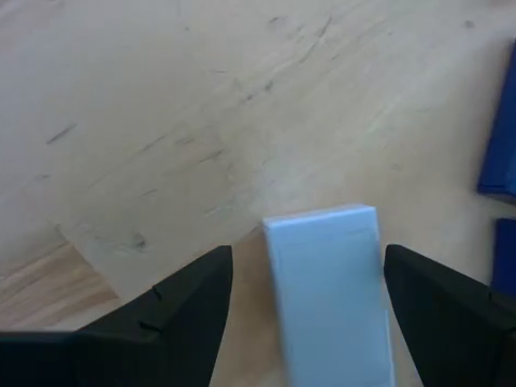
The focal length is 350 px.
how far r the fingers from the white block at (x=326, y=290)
Approx. 0.4 inches.

